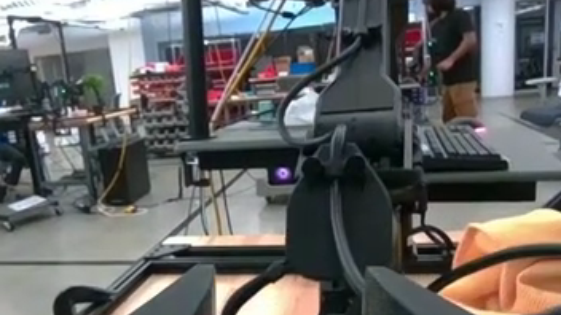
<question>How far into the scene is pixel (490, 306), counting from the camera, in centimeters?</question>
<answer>Somewhere near 53.1 cm.</answer>
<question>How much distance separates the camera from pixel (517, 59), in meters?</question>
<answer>About 5.042 m.</answer>
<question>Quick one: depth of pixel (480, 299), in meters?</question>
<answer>It's roughly 0.537 m from the lens.</answer>
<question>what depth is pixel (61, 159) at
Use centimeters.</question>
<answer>Looks like 480.1 cm.</answer>
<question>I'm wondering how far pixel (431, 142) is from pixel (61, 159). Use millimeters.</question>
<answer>Roughly 4396 mm in a straight line.</answer>
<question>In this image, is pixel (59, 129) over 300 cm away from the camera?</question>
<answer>Yes</answer>
